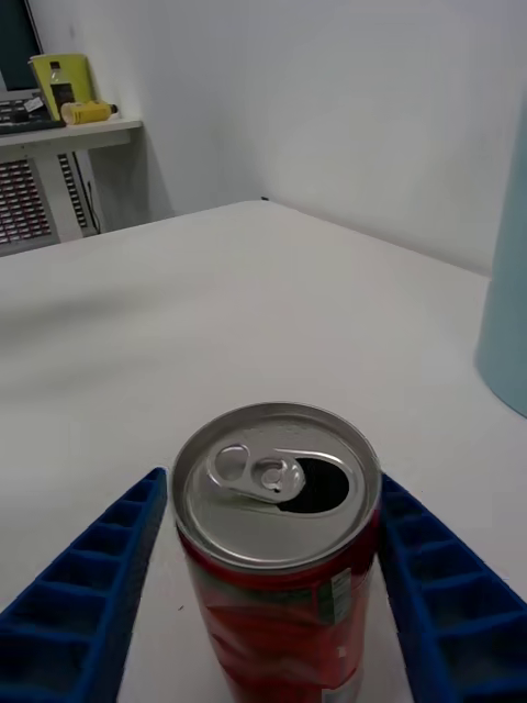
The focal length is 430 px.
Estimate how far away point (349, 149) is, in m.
0.57
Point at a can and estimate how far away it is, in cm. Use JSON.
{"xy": [279, 533], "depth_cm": 9.6}
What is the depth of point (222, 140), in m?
0.89
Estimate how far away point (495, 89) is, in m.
0.38
